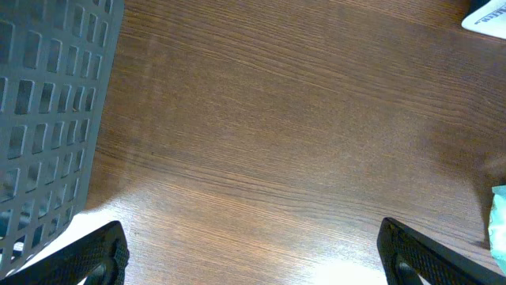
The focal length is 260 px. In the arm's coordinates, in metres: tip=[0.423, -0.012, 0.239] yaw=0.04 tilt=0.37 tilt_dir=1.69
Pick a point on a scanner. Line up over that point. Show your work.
Scanner: at (486, 16)
Spot straight below the gripper: (259, 151)
Error right in the picture ≈ 0.251 m
Error up in the picture ≈ 0.159 m
Picture right, in the arm's axes = (cos(yaw), sin(yaw)) = (cos(0.04), sin(0.04)) = (0.999, 0.040)
Picture up, in the arm's axes = (-sin(yaw), cos(yaw)) = (-0.040, 0.999)
Move = error right × picture right + error up × picture up = 0.251 × (0.999, 0.040) + 0.159 × (-0.040, 0.999) = (0.244, 0.169) m
Target = tip + move = (0.423, -0.012) + (0.244, 0.169) = (0.667, 0.157) m
Length of the move = √(0.244² + 0.169²) = 0.297 m
Lined up before moving (within 0.02 m)? 0.297 ≥ 0.02, so no
